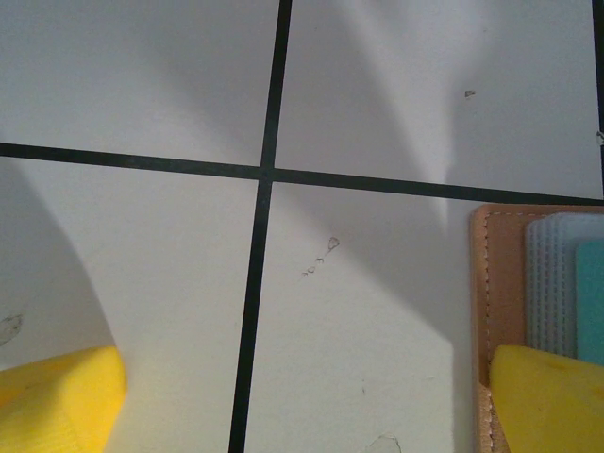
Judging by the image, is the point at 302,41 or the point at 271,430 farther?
the point at 302,41

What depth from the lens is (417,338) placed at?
9.8cm

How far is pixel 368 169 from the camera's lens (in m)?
0.107

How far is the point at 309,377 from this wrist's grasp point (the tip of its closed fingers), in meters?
0.005

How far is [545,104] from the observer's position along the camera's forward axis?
0.367 ft

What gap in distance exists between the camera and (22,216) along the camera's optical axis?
3.99 inches

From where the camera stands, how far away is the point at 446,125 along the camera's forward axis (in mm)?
110

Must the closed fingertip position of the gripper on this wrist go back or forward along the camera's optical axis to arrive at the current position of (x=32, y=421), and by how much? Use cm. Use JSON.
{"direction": "back", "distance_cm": 2.9}

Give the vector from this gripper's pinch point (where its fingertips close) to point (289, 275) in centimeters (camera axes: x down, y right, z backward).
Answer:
(-2.2, -0.4, -0.7)

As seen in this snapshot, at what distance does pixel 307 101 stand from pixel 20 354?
4.04 inches

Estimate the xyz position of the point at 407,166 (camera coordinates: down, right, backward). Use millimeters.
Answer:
(-18, 31, -107)

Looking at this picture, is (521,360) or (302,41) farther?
(302,41)

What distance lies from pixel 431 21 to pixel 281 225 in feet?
0.263

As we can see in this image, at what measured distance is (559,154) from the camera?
10.9 cm

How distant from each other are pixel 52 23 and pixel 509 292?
15.2 centimetres

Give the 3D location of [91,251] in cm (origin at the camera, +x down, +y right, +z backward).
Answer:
(0.6, -5.6, -10.0)

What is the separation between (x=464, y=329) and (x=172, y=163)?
0.303ft

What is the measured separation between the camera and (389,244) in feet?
0.337

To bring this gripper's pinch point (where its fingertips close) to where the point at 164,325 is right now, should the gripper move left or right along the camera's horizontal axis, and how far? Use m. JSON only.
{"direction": "left", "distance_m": 0.037}

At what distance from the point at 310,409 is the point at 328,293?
1.17 inches

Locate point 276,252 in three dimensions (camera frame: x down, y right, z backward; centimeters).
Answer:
(0.6, -0.6, -10.2)

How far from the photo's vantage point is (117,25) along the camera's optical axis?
113 mm

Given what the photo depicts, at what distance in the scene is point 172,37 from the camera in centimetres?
11.3

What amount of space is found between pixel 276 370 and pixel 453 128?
85mm
